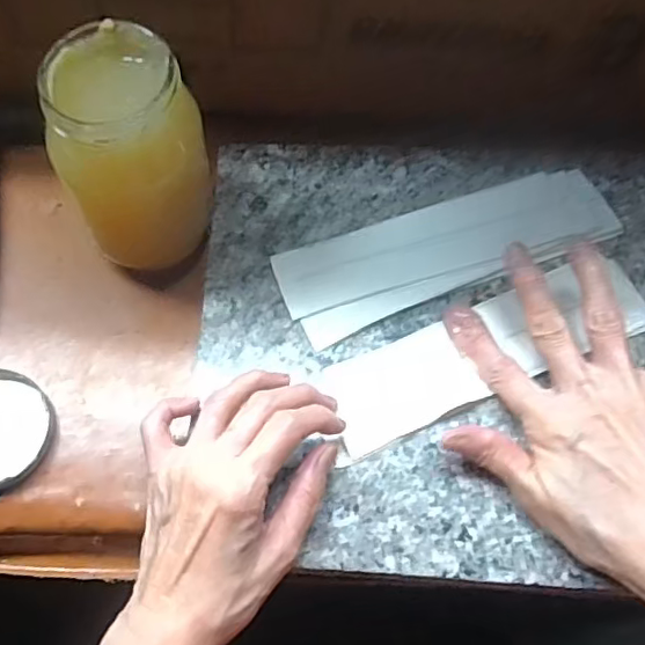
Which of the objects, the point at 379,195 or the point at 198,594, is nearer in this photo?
the point at 198,594

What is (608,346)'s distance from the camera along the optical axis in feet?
1.133

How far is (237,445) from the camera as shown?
1.000 ft

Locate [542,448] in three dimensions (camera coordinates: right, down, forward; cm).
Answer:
(10.7, 6.3, 33.4)

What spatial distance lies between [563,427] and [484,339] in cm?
6.4

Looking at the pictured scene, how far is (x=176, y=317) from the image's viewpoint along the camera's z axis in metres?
0.402

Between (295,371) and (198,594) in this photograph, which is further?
(295,371)

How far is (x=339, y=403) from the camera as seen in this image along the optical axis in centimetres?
36.5

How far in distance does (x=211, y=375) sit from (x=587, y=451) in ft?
0.651

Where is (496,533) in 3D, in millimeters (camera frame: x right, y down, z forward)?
(88, 108, 338)

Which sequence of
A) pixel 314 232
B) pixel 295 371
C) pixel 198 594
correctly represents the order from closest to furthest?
pixel 198 594 → pixel 295 371 → pixel 314 232

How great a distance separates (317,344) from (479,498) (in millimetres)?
120

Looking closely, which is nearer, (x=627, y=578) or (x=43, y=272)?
(x=627, y=578)

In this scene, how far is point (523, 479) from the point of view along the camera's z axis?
0.330 m

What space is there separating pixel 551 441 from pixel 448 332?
8.4cm

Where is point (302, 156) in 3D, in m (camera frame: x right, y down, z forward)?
(-0.014, -0.103, 0.437)

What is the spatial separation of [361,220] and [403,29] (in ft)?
0.364

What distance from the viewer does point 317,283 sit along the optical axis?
394 mm

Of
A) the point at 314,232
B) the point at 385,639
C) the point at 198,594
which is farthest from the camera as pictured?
the point at 385,639

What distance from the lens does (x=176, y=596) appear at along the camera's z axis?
285 mm

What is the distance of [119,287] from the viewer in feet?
1.346

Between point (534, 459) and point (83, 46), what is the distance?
0.991ft

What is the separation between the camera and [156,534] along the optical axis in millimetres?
307
